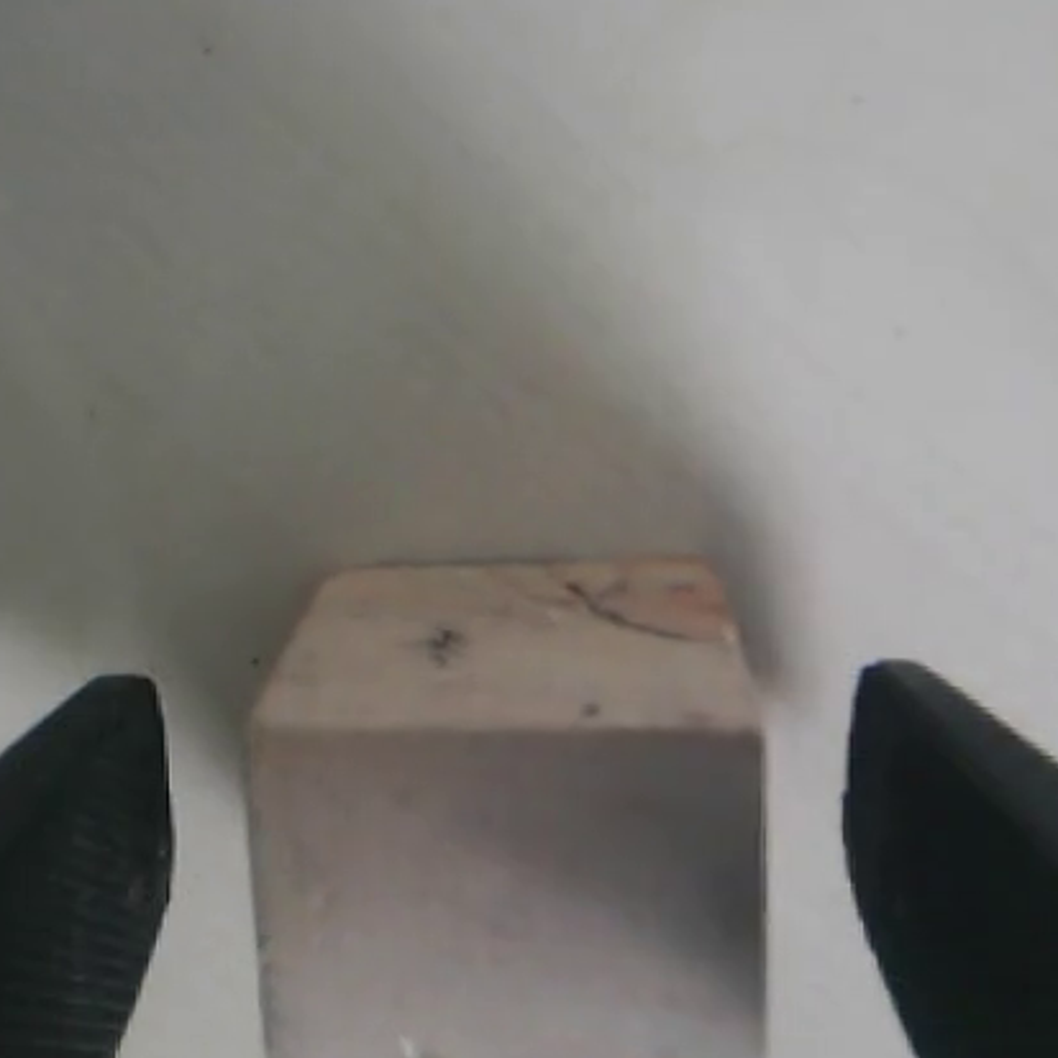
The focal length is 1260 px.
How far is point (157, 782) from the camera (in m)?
0.116
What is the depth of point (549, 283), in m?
0.131
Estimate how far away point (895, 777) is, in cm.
10.7
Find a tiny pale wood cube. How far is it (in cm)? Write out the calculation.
Pixel: (508, 808)
Opposite edges: (249, 817), (764, 817)
Size in the image = 764 - 249 = 515 px
True size ~ 4.0 cm
Depth = focal length * true size / size in the image = 1260 * 4.0 / 515 = 9.8 cm
